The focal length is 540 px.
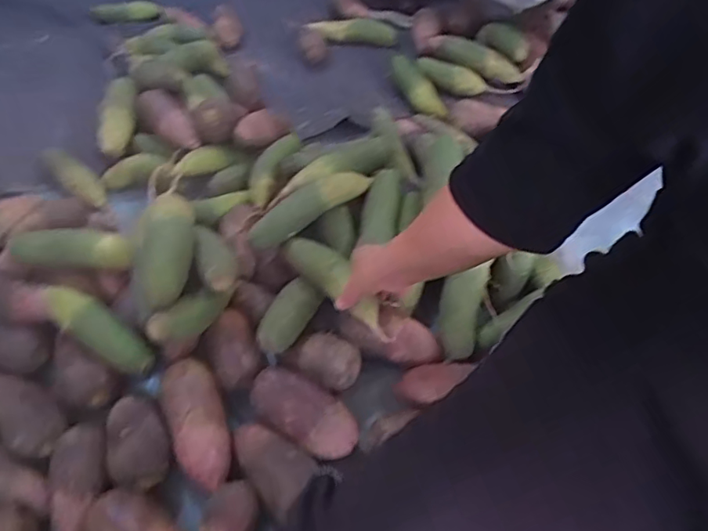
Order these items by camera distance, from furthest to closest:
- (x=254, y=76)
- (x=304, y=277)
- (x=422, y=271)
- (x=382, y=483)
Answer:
(x=254, y=76) → (x=304, y=277) → (x=422, y=271) → (x=382, y=483)

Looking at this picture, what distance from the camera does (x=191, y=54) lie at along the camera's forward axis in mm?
1221

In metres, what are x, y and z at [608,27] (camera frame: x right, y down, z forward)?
(0.136, -0.127, 0.293)

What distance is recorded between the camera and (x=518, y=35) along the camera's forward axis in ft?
3.970

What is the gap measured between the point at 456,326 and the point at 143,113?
0.720 meters

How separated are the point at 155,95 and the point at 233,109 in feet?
0.534

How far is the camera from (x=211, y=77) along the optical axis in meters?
1.204

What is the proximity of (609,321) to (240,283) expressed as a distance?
559 millimetres

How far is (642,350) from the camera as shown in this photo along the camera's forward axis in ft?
1.116

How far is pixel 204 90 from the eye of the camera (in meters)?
1.099

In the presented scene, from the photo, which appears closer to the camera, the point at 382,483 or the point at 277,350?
the point at 382,483

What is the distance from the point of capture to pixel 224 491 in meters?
0.611

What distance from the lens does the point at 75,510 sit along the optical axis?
60.2cm

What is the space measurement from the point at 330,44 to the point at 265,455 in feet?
3.373

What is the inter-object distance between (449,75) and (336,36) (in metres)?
0.321

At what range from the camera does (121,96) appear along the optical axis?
3.511 feet

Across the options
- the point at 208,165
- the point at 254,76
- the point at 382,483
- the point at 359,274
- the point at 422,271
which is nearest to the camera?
the point at 382,483

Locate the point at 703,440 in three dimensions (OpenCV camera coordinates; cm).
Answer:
(20.5, 10.3, 32.4)

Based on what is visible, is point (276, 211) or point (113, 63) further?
point (113, 63)

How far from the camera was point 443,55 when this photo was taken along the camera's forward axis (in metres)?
1.246

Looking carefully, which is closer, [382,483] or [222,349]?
[382,483]

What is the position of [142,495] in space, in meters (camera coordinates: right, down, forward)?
(-0.242, 0.263, 0.605)

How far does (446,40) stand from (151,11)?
0.814 meters
